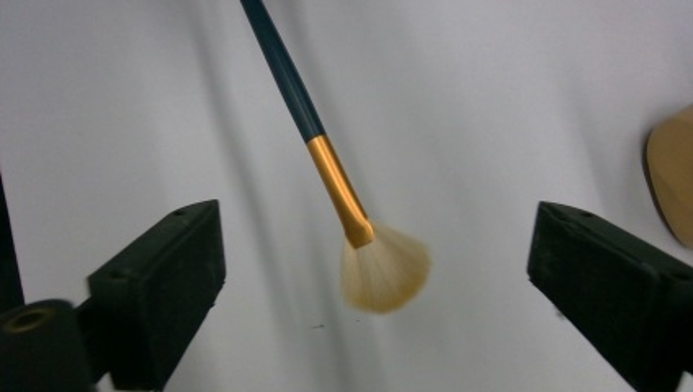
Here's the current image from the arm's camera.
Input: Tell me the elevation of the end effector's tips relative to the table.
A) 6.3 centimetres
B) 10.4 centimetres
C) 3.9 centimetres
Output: A)
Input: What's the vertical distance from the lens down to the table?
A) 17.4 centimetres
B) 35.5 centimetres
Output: A)
